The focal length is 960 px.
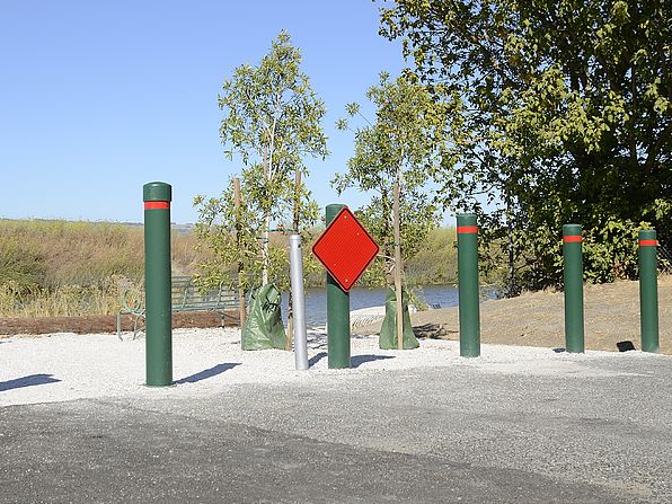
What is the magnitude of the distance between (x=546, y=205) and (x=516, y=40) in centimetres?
324

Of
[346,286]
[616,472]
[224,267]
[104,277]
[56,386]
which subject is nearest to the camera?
[616,472]

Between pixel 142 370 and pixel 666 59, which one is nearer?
pixel 142 370

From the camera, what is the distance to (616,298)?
1643 centimetres

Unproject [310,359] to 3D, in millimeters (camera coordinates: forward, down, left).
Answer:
(11489, 1280, 305)

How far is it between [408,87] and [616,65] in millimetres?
3844

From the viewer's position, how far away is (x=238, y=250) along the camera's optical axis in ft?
41.5

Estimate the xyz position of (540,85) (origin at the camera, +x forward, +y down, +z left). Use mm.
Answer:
(17484, -3008, -3683)

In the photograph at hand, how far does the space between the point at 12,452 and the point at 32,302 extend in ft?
53.8

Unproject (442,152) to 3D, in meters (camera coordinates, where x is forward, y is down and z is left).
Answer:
(19.13, -1.96, -2.10)

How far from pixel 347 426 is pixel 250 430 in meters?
0.64

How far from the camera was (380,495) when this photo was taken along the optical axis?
4273 millimetres

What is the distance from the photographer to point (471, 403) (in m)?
7.29

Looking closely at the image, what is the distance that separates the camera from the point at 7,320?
16864mm

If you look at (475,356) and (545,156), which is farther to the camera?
(545,156)

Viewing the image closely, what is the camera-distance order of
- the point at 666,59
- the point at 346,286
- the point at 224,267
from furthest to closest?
the point at 666,59 → the point at 224,267 → the point at 346,286

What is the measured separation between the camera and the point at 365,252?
10.2 meters

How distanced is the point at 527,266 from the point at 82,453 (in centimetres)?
1697

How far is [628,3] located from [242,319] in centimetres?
910

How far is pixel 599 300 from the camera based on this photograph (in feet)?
53.9

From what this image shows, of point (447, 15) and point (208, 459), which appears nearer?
point (208, 459)

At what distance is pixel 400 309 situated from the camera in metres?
12.5

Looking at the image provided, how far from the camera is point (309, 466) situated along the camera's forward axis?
491cm
